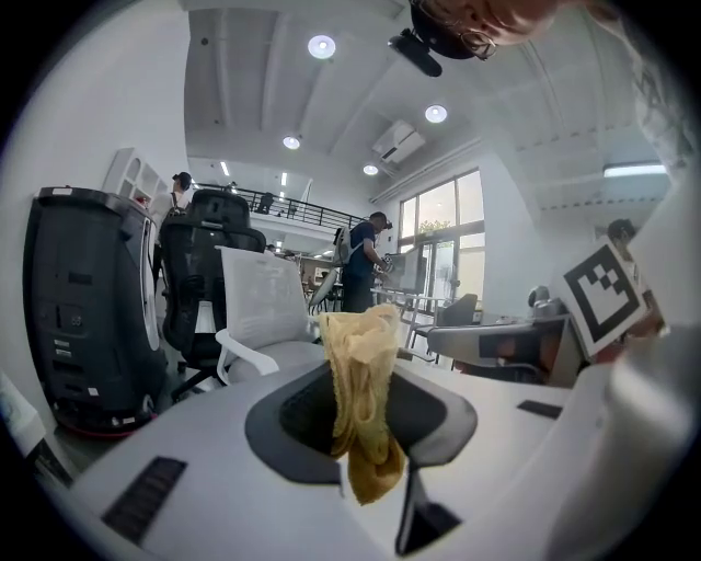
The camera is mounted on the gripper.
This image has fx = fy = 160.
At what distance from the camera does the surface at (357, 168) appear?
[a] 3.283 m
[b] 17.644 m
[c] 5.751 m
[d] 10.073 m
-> c
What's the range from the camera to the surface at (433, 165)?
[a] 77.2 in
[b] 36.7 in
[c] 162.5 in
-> c
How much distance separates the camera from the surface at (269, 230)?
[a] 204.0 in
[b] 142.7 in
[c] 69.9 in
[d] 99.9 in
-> a
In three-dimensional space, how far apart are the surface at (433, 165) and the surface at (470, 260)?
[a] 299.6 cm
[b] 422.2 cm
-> a
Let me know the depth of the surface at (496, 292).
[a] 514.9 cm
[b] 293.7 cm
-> b
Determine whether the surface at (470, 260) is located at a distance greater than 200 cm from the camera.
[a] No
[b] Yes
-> b
